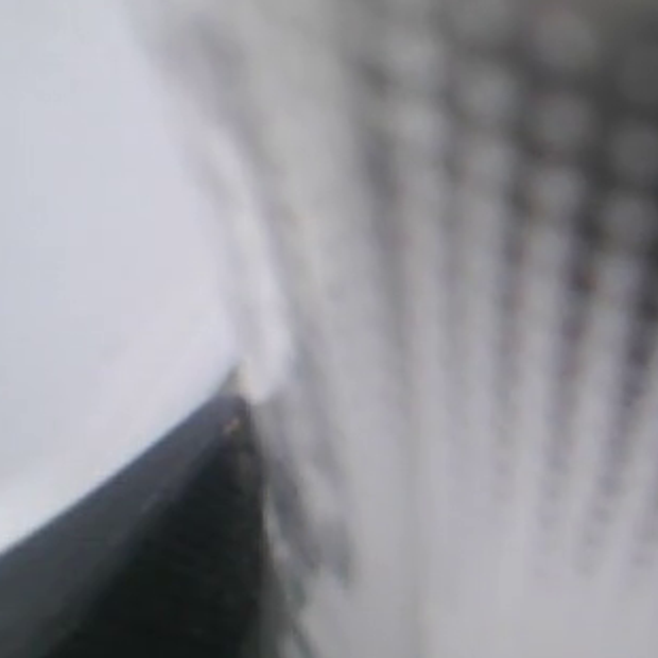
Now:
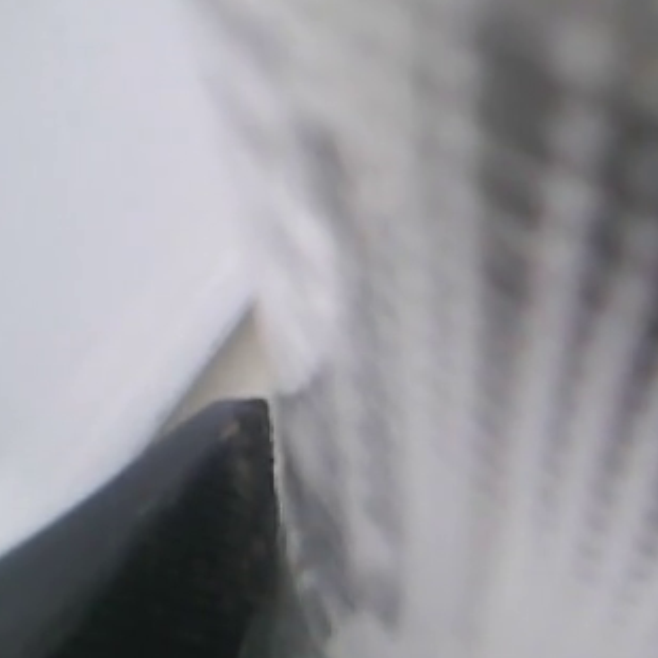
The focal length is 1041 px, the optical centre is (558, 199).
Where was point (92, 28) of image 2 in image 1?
[120, 32]
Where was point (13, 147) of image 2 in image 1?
[47, 152]
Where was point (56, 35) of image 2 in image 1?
[85, 40]
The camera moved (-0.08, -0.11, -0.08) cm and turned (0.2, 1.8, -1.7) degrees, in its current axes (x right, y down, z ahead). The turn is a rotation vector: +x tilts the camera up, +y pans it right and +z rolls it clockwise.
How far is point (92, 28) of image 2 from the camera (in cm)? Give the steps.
Match in image 1: (120, 32)
Lens distortion: small
Corrected for the turn = (120, 32) rotated by (-0.2, -1.8, 1.7) degrees = (86, 20)
Shift in y = 20 − 28 = -8 px, too small to triangulate
Depth ≈ 18.8 cm
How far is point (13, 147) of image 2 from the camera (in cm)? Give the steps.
Match in image 1: (47, 152)
Lens distortion: too large to triangulate
Depth ≈ 17.8 cm
